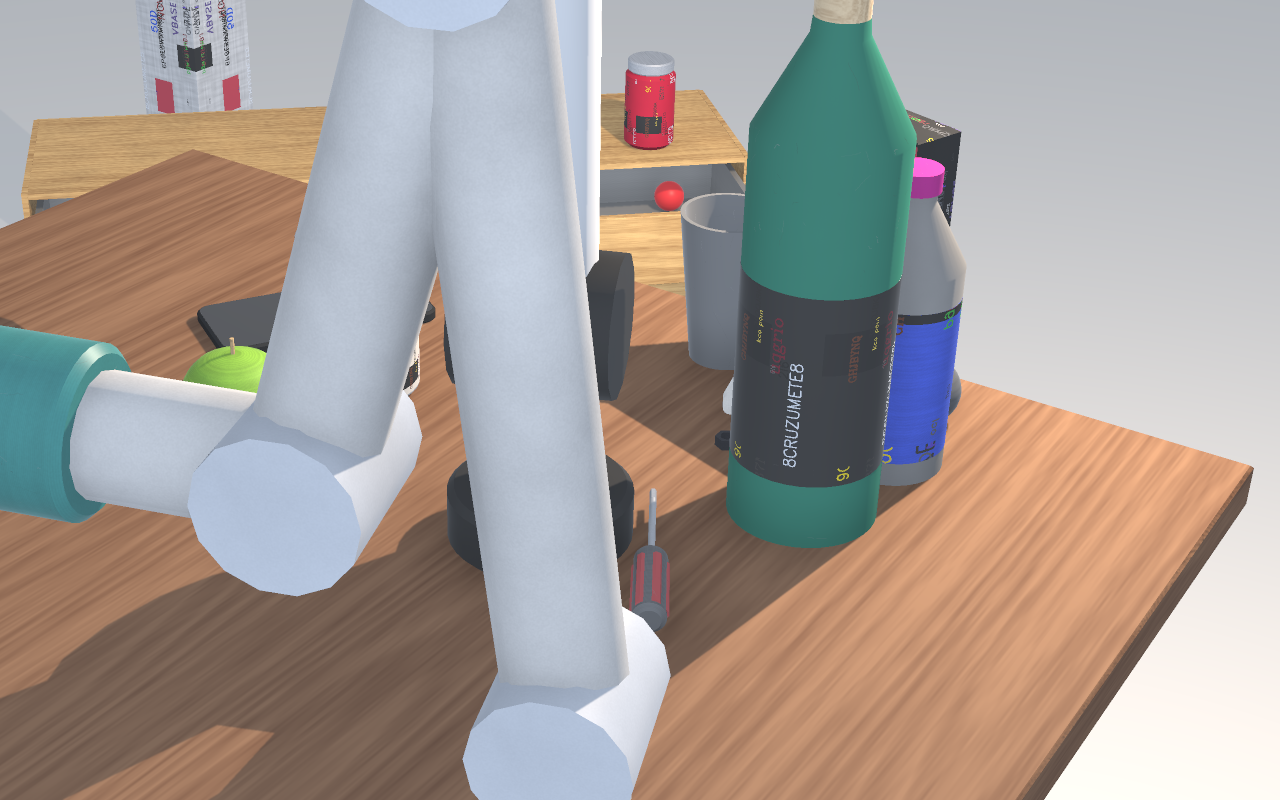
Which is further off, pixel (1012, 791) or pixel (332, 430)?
Pixel (1012, 791).

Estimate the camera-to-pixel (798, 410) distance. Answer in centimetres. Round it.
103 cm.

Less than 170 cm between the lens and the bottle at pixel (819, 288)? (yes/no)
Yes.

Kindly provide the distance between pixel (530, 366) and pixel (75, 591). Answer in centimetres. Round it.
56 cm.

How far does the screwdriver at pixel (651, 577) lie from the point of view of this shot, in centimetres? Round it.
100 cm.

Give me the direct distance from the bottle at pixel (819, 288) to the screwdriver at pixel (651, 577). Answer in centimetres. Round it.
18 cm.

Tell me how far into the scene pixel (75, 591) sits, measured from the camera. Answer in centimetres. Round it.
101 cm.

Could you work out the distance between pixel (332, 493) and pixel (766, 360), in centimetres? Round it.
49 cm.

